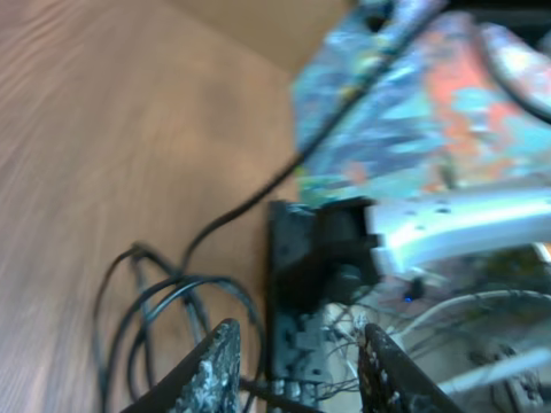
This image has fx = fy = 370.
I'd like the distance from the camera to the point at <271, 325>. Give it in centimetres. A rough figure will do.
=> I'd say 42 cm.
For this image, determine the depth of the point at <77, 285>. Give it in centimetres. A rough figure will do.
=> 36 cm from the camera.
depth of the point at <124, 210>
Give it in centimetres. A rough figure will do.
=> It's about 42 cm away.
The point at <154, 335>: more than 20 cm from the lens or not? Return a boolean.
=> True
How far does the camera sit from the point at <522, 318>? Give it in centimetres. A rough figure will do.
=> 161 cm from the camera.
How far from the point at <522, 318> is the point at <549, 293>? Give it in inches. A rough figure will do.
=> It's about 26 in.
